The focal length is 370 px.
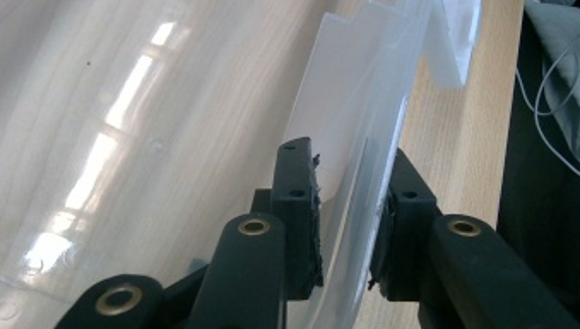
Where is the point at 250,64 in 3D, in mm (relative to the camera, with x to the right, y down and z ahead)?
(-20, -51, 194)

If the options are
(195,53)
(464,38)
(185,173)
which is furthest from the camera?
(195,53)

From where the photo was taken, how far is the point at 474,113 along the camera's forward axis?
205 mm

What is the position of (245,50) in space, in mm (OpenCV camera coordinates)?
(-23, -59, 196)

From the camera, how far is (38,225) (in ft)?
0.506

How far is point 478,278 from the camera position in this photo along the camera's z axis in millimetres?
59

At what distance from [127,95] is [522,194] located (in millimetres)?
262

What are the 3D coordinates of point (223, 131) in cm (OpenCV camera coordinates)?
(-3.1, -1.6, 17.9)

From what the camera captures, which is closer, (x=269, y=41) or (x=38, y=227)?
(x=38, y=227)

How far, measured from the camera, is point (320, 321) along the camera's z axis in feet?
0.277

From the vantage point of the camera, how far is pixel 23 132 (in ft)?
0.545

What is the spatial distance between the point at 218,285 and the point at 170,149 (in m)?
0.123

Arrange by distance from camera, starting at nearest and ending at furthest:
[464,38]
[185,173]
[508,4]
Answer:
[464,38] → [185,173] → [508,4]

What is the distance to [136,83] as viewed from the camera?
0.595 feet

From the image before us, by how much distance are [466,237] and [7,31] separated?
214 mm

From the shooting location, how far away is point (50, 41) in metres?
0.182

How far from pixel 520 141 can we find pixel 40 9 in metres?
0.312

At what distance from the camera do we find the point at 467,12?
0.154m

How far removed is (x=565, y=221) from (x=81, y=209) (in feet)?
0.922

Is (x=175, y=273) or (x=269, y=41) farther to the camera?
(x=269, y=41)

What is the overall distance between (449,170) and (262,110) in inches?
3.98

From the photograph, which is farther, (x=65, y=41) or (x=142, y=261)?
(x=65, y=41)

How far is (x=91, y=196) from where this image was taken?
0.161 metres
